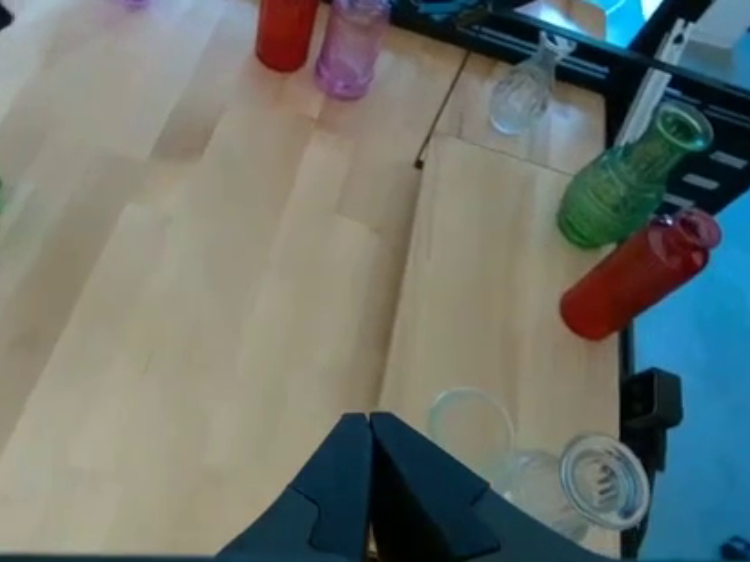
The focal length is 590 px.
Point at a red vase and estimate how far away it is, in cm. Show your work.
Location: (658, 260)
Endpoints: (571, 330), (711, 216)
Span in pixels = sqrt((711 - 571)^2 + (330 - 216)^2) = 181 px
True span: about 13.4 cm
Distance from the camera = focal length * true span / span in pixels = 590 * 13.4 / 181 = 43.7 cm
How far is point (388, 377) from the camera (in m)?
0.460
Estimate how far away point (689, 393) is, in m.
1.570
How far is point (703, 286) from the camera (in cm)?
175.6
